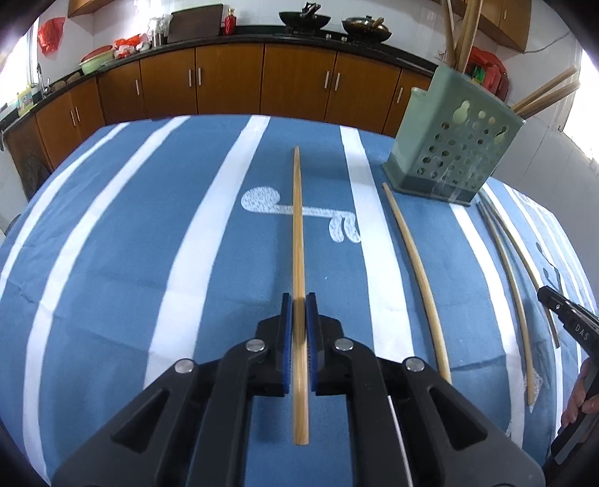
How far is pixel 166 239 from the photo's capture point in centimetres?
15.4

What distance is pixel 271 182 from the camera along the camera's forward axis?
210 millimetres

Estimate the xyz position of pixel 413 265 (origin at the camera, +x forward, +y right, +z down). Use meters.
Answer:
(0.165, 0.091, 0.016)

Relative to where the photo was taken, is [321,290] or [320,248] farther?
[320,248]

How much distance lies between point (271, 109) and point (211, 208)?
124.4cm

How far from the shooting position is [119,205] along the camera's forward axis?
0.169m

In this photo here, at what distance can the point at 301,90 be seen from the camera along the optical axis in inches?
42.28

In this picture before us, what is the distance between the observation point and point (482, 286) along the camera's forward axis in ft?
0.535

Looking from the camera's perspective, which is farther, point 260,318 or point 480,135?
point 480,135

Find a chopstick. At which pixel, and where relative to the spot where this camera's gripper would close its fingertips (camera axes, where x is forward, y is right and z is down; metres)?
(298, 232), offset (0.030, 0.000, -0.043)

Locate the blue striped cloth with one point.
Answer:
(124, 262)

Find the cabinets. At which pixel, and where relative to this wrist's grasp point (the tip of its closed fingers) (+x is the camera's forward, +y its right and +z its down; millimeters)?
(232, 82), offset (879, -365, -930)

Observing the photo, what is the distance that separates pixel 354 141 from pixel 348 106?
110.6 cm

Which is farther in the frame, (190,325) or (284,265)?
(284,265)

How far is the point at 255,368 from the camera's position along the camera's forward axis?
0.071 meters

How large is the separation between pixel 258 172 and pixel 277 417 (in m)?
0.204

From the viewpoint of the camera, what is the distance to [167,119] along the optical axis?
0.947 ft

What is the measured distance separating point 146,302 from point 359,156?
269 mm

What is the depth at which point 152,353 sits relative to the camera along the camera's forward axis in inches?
4.06

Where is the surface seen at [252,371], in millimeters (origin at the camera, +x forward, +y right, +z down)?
(69, -16, 43)
